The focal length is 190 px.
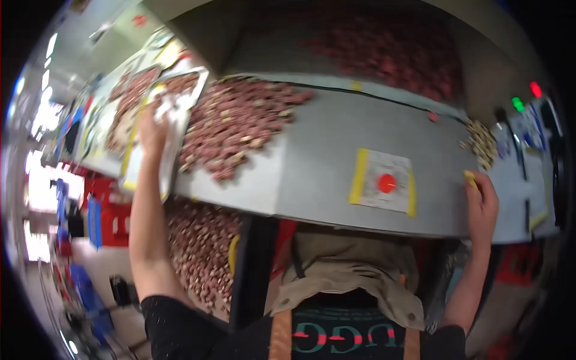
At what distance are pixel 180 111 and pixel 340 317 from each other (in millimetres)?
513

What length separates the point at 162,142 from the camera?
0.303 metres

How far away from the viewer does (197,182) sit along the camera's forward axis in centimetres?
33.4

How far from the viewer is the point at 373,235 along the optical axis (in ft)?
1.109

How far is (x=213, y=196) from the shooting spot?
32.4 centimetres

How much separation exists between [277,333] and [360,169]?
0.856 feet

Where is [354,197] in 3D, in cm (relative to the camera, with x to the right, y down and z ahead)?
(10.6, 1.9, 27.1)

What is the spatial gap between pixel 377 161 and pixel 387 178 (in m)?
0.032

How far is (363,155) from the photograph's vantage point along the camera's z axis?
27.3cm

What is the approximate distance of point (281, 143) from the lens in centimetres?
30.8

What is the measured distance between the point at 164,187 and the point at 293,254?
33.6 centimetres

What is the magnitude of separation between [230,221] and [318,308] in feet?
1.121

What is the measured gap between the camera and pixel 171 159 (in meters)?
0.338

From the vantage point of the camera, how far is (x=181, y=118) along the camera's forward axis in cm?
36.0

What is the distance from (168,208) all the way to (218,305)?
369 mm

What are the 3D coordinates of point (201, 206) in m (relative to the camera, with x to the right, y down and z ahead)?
(-0.263, 0.066, 0.529)

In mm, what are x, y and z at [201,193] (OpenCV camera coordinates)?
(-164, 15, 330)

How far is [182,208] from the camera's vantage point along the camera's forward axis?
54.3 cm
